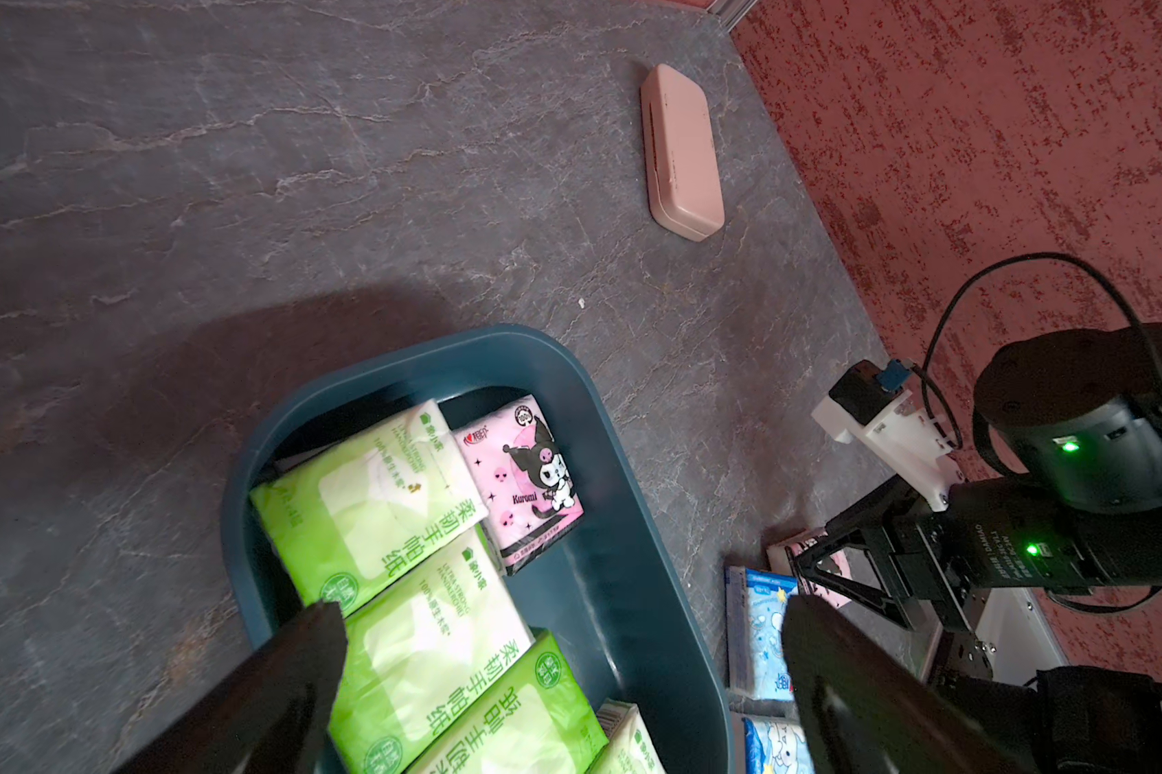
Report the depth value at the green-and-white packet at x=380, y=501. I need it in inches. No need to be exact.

7

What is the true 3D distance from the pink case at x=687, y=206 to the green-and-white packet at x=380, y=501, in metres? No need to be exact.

0.34

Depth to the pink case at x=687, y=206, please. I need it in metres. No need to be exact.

0.41

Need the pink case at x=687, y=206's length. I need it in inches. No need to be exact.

7

